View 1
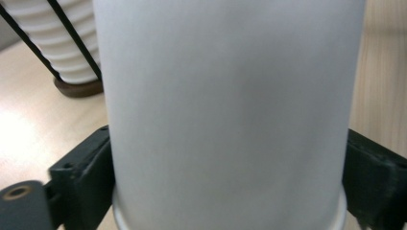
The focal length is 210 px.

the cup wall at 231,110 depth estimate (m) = 0.047
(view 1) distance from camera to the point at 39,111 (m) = 0.234
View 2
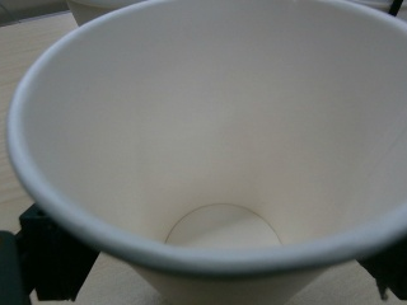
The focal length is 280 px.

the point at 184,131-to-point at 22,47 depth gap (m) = 0.220
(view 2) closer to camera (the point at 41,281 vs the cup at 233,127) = point at 41,281
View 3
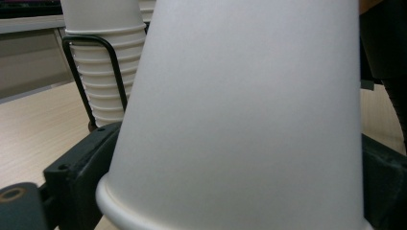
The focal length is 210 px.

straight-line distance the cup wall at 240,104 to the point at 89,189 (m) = 0.055
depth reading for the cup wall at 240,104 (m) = 0.045
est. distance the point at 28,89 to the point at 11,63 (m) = 0.175
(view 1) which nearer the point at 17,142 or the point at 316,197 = point at 316,197
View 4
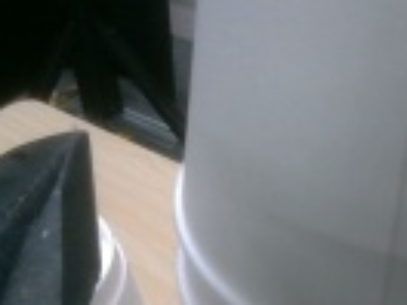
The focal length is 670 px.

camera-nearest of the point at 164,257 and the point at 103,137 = point at 164,257
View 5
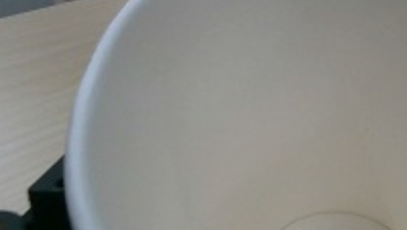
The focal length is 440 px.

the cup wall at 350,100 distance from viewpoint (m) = 0.105
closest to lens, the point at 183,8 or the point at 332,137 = point at 183,8
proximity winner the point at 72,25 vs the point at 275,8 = point at 275,8
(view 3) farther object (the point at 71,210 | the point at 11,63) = point at 11,63
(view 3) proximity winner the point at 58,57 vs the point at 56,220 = point at 56,220
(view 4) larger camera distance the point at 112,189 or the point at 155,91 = point at 155,91
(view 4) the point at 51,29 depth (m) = 1.649
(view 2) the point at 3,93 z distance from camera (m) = 0.259
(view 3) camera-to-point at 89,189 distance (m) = 0.065
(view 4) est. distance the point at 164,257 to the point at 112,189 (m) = 0.107
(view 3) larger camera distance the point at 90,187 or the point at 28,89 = point at 28,89
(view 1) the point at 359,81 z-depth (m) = 0.181
